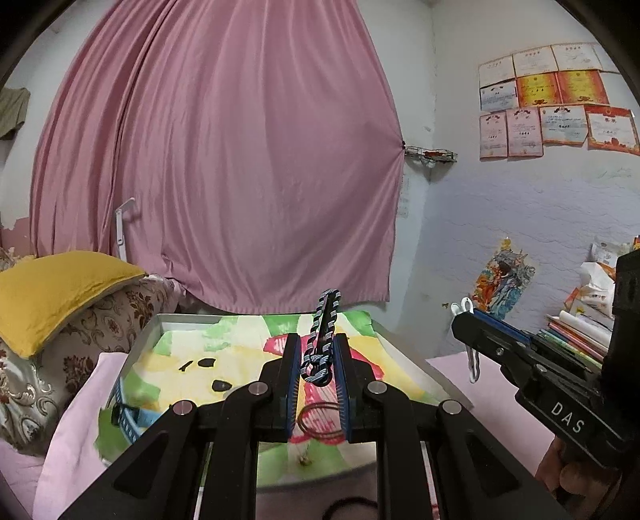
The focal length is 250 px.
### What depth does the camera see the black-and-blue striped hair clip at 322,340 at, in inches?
about 4.8 inches

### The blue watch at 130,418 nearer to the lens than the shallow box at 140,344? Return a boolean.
true

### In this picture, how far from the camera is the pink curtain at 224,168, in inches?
about 42.0 inches

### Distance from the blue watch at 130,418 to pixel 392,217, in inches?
about 57.1 inches

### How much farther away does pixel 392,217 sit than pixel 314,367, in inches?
about 49.2 inches

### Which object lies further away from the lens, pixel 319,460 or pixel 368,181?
pixel 368,181

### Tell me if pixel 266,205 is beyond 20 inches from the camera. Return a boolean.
true

